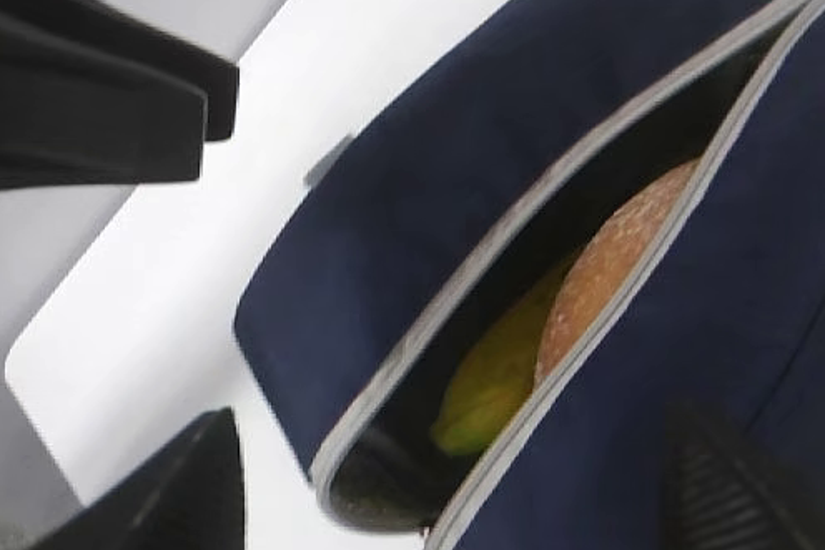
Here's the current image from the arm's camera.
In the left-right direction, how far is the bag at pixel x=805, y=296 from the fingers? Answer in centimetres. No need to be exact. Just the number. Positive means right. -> 8
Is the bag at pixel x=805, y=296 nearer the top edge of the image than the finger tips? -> yes
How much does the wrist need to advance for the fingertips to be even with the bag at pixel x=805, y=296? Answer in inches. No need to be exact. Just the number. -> 3
